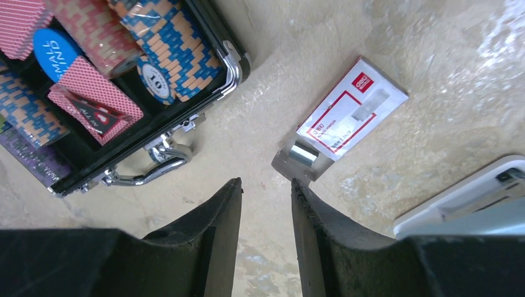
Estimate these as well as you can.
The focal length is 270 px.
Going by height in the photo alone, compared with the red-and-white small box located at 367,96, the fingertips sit lower.
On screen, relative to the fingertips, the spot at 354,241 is lower.
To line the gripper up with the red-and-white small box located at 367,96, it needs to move 0.066m right.
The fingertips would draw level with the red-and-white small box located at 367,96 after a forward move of 0.061m.
